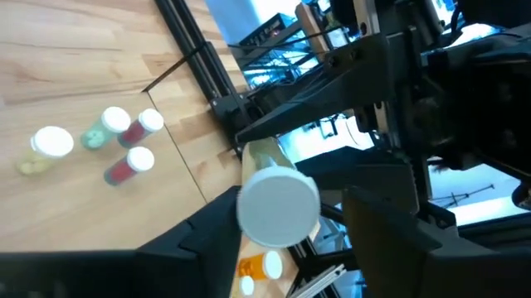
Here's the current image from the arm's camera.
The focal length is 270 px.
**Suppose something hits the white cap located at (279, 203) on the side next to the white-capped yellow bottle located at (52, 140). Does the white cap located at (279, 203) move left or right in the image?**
right

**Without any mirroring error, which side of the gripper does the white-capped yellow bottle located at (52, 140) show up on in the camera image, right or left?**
left

